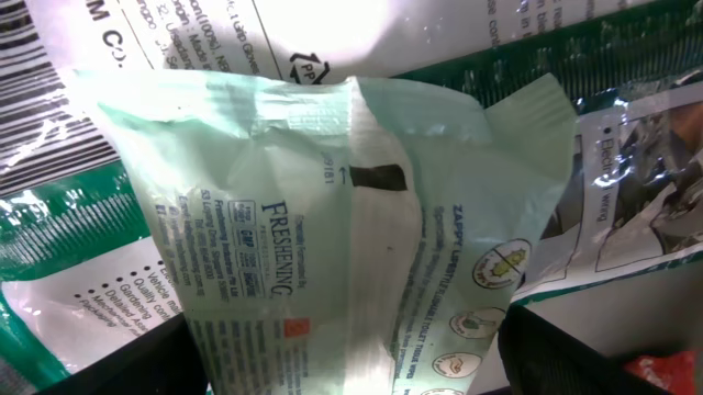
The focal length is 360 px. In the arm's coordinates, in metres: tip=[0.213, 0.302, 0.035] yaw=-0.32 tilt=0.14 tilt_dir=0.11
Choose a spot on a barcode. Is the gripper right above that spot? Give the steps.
Barcode: at (55, 146)
Spot straight below the gripper: (350, 323)
Gap right in the picture ≈ -0.064 m
Gap up in the picture ≈ 0.047 m
Picture right, in the arm's axes = (cos(yaw), sin(yaw)) = (cos(-0.32), sin(-0.32)) = (0.949, -0.315)
Picture up, in the arm's axes = (-sin(yaw), cos(yaw)) = (0.315, 0.949)
Move = gap right × picture right + gap up × picture up = -0.064 × (0.949, -0.315) + 0.047 × (0.315, 0.949) = (-0.046, 0.065) m
Target = tip + move = (0.213, 0.302) + (-0.046, 0.065) = (0.167, 0.367) m
Distance to move = √((-0.046)² + 0.065²) = 0.080 m
Lined up (within 0.02 m)? 0.080 ≥ 0.02, so no
